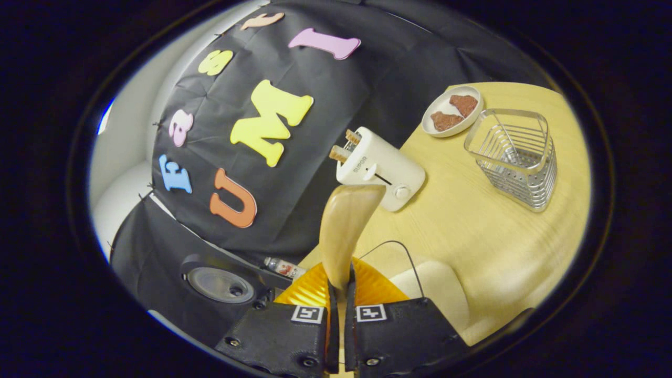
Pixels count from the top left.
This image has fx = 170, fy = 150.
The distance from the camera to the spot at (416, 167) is 310 mm.
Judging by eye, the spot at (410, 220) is 326 mm from the camera.
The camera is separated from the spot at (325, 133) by 591 mm.
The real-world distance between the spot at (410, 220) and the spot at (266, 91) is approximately 732 mm.
